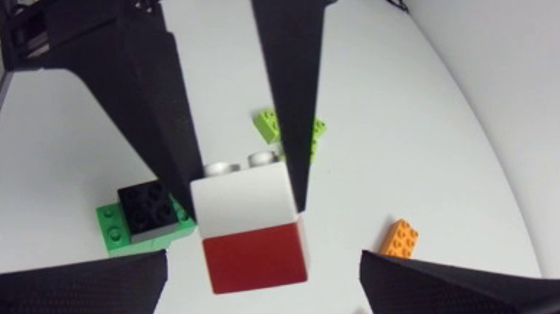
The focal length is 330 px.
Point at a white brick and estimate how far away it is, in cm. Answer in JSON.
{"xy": [242, 198], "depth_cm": 10.2}
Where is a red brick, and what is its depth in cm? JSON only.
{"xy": [253, 256], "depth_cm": 10.1}
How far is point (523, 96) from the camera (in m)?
0.56
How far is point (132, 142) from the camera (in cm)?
9.5
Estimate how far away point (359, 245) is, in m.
0.34
